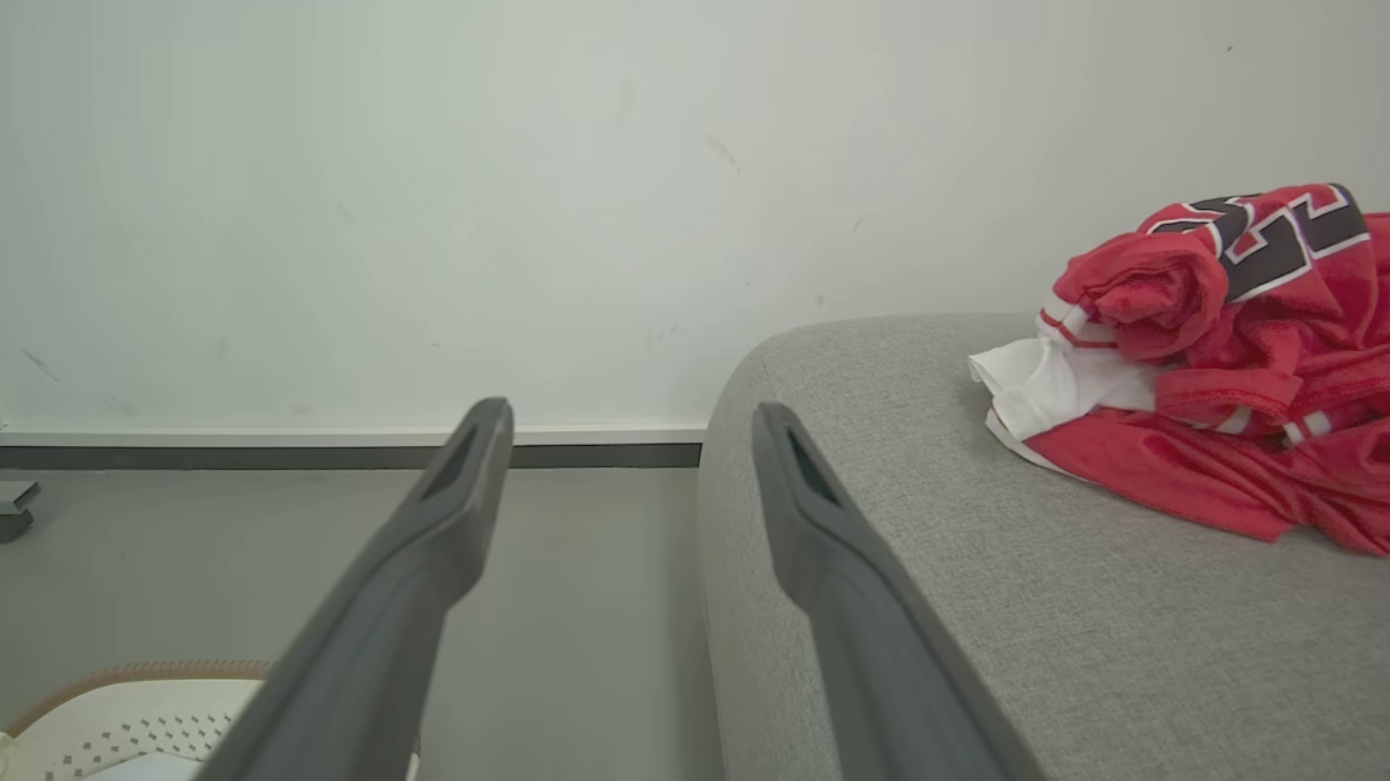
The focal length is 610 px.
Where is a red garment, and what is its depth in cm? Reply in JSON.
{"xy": [1266, 291], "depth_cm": 23.8}
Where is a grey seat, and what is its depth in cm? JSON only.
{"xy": [1188, 651], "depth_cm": 21.6}
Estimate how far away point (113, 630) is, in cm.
64.0
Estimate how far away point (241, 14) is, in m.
0.595
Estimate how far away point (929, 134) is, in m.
0.650
